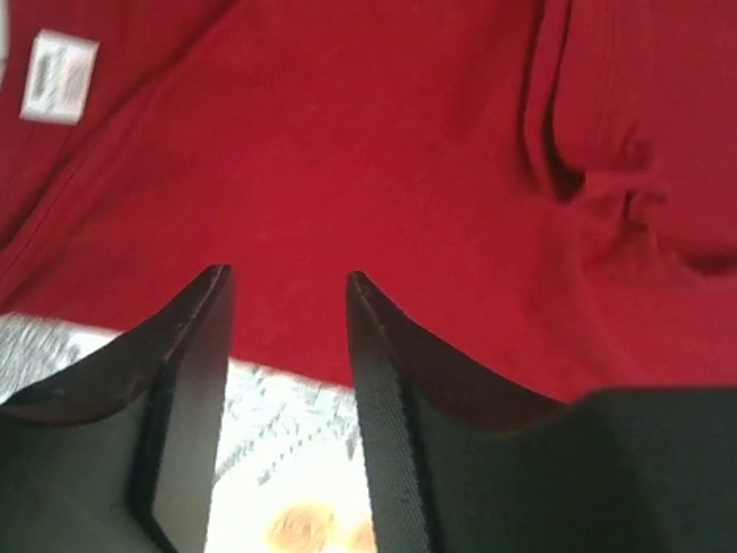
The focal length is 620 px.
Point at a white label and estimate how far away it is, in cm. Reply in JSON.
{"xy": [59, 79], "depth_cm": 20.7}
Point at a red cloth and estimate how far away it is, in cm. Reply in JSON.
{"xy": [479, 66], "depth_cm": 23.5}
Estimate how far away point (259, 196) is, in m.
0.235
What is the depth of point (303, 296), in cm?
25.5
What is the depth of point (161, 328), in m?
0.103
